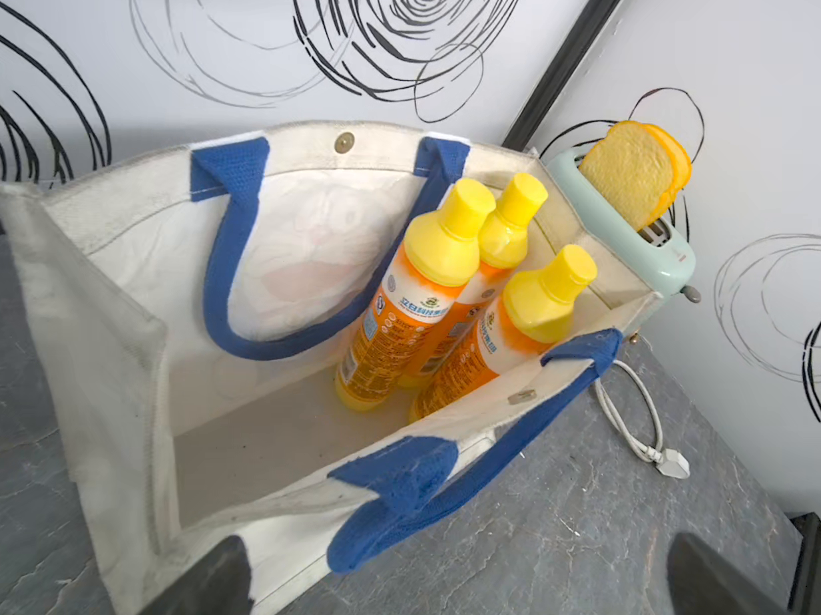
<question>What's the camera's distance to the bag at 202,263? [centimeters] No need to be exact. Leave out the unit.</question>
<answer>24</answer>
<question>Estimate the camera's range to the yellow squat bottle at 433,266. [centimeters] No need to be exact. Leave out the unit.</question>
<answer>29</answer>
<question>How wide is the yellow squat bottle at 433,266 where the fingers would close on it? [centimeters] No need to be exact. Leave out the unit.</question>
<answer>5</answer>
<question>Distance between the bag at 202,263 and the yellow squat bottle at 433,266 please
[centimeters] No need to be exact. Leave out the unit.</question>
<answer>13</answer>
